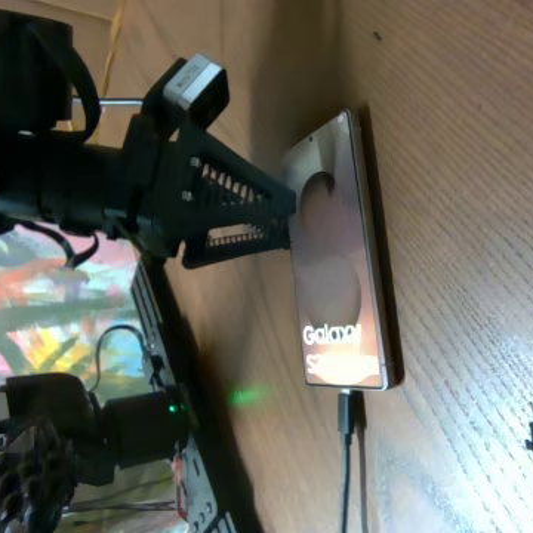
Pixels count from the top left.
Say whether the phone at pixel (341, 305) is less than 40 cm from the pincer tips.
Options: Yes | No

Yes

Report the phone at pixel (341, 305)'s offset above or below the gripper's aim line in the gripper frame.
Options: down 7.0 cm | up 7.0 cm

down 7.0 cm

